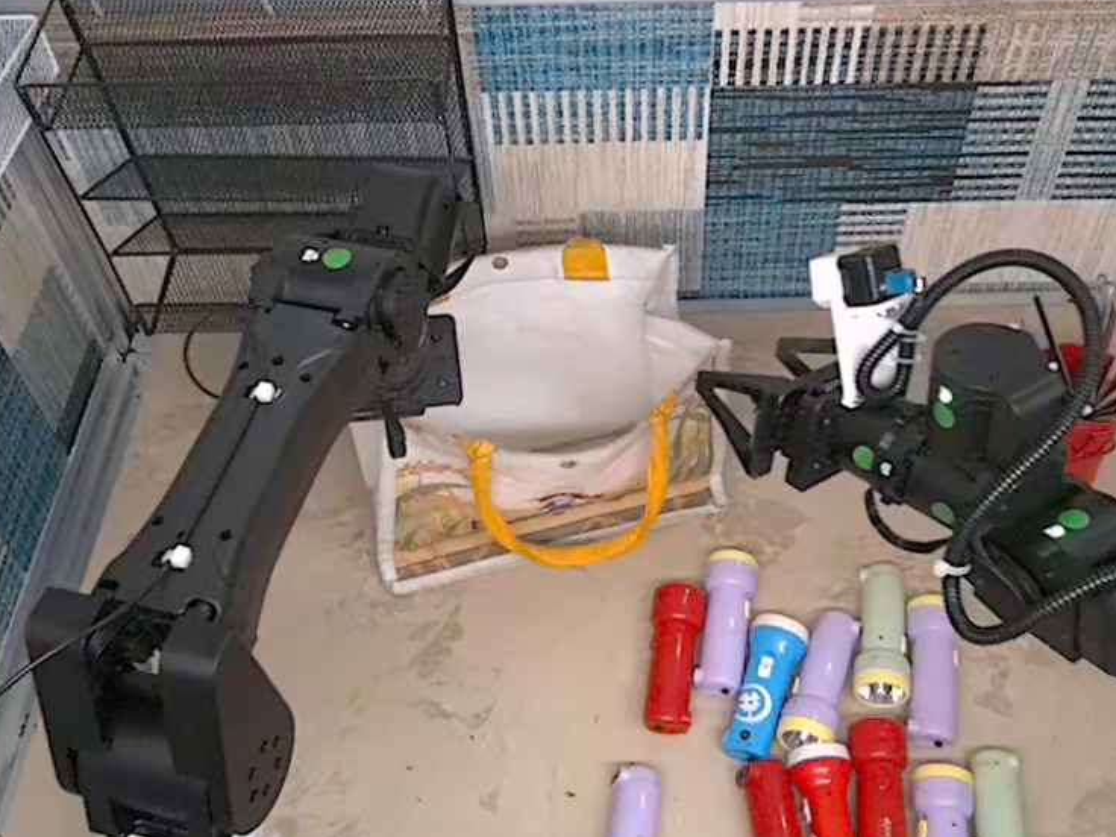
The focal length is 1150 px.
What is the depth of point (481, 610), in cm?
100.6
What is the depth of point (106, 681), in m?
0.544
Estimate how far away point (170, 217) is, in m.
1.145
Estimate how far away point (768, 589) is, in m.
1.014
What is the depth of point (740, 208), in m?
1.182
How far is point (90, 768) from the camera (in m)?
0.529
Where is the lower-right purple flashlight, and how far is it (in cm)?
(946, 810), 85.8 cm
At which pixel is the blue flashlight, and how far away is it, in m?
(772, 669), 0.932 m
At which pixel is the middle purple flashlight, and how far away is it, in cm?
(811, 713), 90.7 cm
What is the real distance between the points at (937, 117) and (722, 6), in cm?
24.8
